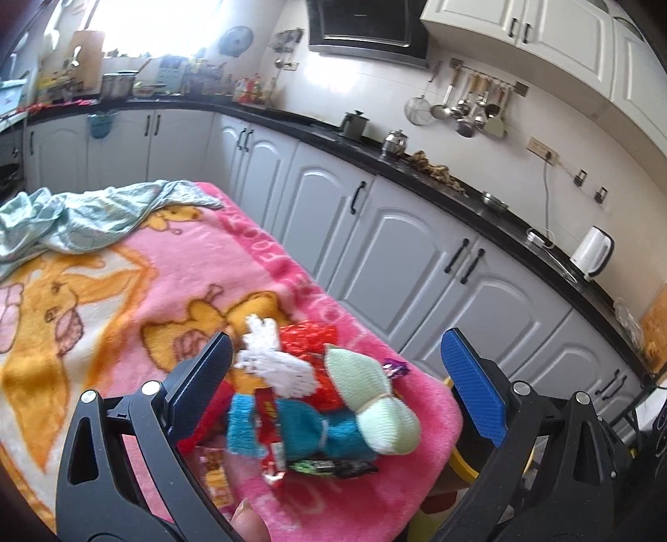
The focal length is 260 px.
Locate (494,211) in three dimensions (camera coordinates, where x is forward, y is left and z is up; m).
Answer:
(0.966, -0.714, 0.241)

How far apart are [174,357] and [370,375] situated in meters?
0.214

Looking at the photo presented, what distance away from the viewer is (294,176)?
1073 millimetres

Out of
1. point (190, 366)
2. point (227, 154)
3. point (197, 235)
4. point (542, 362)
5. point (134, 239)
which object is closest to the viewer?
point (190, 366)

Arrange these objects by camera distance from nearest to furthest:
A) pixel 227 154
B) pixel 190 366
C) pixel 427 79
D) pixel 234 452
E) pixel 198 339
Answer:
pixel 190 366 < pixel 234 452 < pixel 198 339 < pixel 427 79 < pixel 227 154

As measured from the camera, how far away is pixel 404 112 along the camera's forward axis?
1.212 meters

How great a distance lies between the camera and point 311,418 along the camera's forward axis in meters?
0.212

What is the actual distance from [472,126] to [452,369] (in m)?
1.361

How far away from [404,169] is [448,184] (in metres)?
0.339

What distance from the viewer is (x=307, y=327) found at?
0.295 metres

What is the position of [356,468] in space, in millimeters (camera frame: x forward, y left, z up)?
(168, -20, -174)

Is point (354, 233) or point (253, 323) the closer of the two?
point (253, 323)

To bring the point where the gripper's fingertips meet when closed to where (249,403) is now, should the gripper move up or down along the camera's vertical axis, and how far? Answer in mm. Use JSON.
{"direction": "down", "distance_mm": 92}

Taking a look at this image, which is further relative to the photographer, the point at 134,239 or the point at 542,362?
the point at 542,362

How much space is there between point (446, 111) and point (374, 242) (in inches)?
33.68

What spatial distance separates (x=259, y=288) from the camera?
1.256 ft

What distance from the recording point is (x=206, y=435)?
18.0 cm

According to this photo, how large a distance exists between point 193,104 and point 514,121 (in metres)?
1.812

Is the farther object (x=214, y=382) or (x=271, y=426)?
(x=271, y=426)

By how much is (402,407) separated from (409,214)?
0.679 meters

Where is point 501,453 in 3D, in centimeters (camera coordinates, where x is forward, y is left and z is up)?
(4.1, -4.3, -4.8)

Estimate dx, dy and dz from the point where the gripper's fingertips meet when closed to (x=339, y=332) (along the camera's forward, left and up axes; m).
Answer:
(0.240, -0.009, -0.064)

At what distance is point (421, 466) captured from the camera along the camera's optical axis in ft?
0.707

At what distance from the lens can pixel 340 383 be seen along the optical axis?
0.225 metres

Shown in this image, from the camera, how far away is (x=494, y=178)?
1.033 metres

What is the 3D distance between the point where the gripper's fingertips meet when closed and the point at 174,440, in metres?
0.094

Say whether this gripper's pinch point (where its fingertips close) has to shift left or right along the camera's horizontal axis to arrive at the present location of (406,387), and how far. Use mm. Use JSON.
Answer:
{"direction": "right", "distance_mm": 100}
